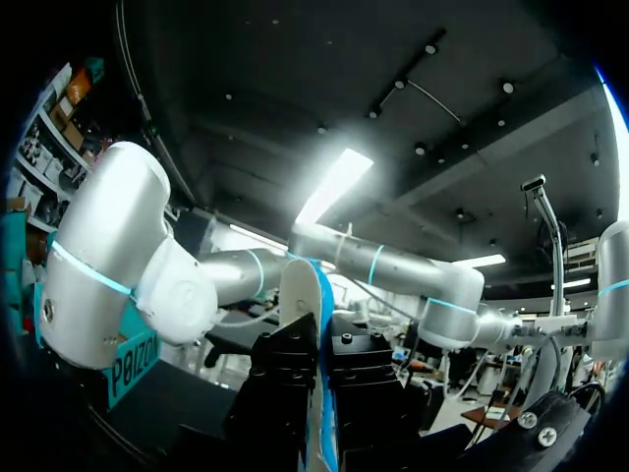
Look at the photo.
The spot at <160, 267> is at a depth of 13 centimeters.
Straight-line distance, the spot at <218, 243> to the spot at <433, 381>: 513 centimeters.
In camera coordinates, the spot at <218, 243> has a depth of 479 centimeters.
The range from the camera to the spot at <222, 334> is 120 centimeters.
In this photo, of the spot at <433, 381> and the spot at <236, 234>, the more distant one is the spot at <236, 234>.
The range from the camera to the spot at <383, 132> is 190 centimeters.
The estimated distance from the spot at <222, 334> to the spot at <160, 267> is 134 centimeters.
